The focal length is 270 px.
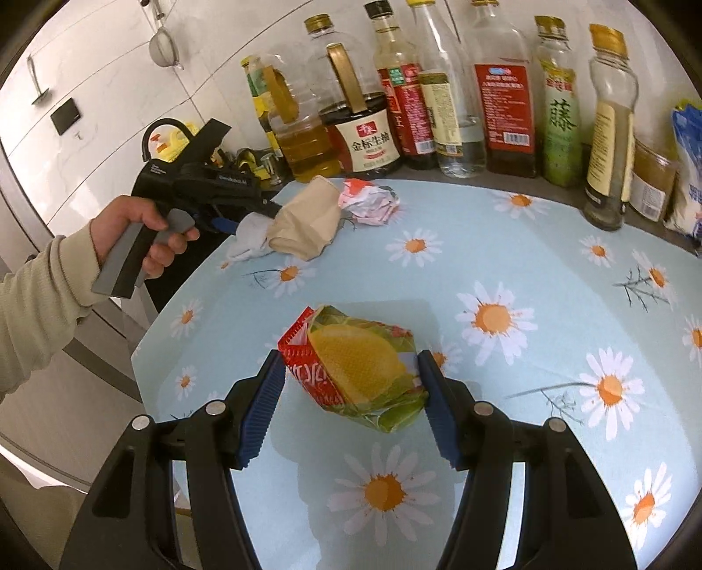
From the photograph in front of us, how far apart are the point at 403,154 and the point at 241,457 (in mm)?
397

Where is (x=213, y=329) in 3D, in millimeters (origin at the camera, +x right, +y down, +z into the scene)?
(-150, 43, 272)

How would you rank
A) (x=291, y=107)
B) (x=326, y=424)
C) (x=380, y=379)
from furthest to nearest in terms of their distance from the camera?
1. (x=291, y=107)
2. (x=326, y=424)
3. (x=380, y=379)

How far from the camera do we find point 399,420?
0.10 m

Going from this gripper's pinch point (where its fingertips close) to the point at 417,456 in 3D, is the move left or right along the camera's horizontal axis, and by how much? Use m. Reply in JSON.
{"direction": "right", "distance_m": 0.040}

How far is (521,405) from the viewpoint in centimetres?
12.7

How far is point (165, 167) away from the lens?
0.19m

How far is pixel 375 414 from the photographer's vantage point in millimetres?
96

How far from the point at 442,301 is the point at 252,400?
160 mm

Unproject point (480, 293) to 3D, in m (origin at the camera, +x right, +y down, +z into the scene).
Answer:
(0.101, 0.002, 0.189)

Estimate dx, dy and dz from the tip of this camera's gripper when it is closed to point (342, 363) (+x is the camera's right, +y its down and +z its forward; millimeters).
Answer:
(-3, -8, -25)

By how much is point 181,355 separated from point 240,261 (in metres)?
0.15

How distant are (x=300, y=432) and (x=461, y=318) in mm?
140

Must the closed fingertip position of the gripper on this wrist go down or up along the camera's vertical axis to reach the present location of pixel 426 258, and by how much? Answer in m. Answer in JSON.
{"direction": "up", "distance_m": 0.065}

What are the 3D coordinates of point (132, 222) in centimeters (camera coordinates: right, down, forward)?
(-20.4, -6.4, 18.9)

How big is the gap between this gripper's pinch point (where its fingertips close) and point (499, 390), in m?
0.10

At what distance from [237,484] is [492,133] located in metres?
0.42

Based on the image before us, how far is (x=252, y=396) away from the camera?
0.08 metres

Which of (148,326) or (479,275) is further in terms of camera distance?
(148,326)

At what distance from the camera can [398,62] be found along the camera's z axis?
0.23 m

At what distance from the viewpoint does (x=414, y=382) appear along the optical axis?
9.6 centimetres

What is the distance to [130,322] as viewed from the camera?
386 millimetres

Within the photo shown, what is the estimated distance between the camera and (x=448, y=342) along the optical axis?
174 mm

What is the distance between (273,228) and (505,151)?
284 mm

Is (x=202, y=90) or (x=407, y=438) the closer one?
(x=407, y=438)

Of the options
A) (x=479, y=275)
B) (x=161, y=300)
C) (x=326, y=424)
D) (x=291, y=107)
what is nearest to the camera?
(x=326, y=424)

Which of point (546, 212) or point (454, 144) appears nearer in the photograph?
point (546, 212)
